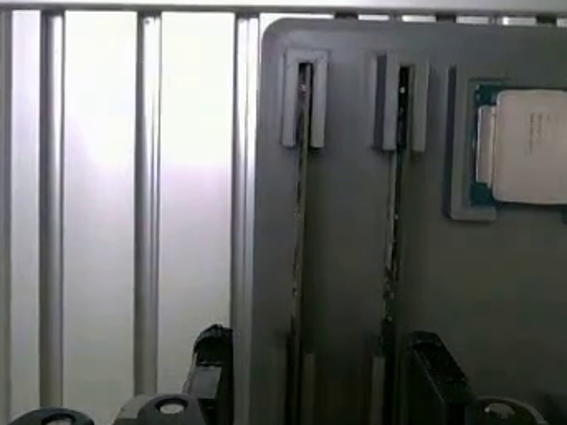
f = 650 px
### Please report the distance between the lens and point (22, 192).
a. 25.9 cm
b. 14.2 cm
a

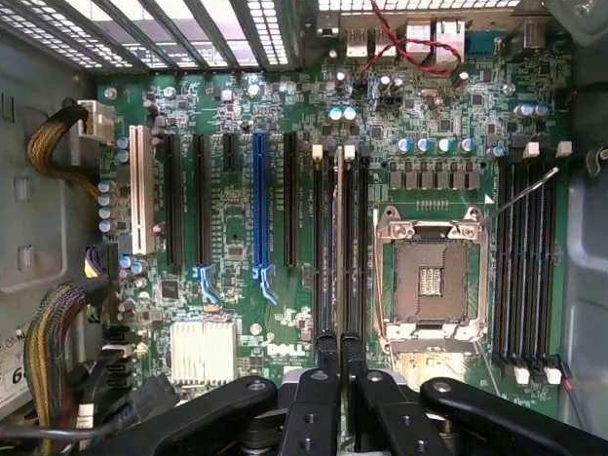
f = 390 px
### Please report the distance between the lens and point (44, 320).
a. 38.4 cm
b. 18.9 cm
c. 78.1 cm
b

